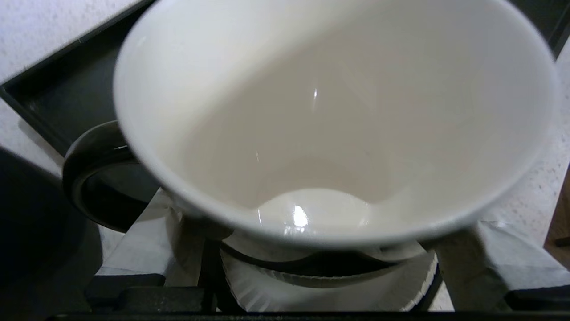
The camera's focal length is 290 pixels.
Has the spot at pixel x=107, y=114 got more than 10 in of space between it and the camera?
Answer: Nope
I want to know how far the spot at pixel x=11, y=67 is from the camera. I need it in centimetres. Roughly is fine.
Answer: 20 cm
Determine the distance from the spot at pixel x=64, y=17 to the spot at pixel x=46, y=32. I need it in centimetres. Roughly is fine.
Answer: 2 cm
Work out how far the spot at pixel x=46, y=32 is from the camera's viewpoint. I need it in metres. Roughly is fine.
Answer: 0.21 m
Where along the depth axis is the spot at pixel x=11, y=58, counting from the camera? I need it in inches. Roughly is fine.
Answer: 8 in
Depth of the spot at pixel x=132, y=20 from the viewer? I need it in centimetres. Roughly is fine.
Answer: 21 cm
